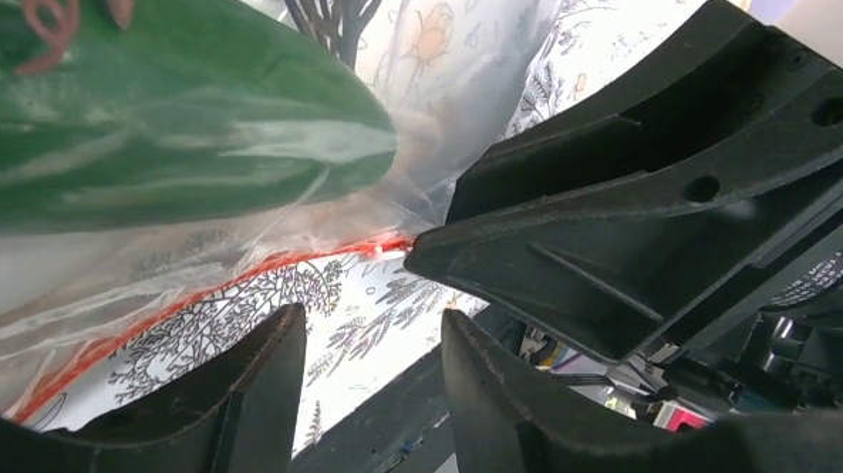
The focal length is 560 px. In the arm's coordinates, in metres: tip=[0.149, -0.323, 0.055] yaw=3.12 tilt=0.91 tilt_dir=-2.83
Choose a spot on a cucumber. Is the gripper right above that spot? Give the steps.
Cucumber: at (148, 118)
Going straight down, the gripper lands at: (280, 267)
Gap right in the picture ≈ -0.033 m
Gap up in the picture ≈ 0.058 m
Picture right, in the arm's axes = (cos(yaw), sin(yaw)) = (cos(3.12), sin(3.12)) = (-1.000, 0.022)
Picture up, in the arm's axes = (-sin(yaw), cos(yaw)) = (-0.022, -1.000)
Move = gap right × picture right + gap up × picture up = -0.033 × (-1.000, 0.022) + 0.058 × (-0.022, -1.000) = (0.032, -0.059) m
Goal = tip + move = (0.149, -0.323) + (0.032, -0.059) = (0.181, -0.382) m
Length of the move = √(0.032² + (-0.059)²) = 0.067 m
Lined up (within 0.02 m)? 0.067 ≥ 0.02, so no
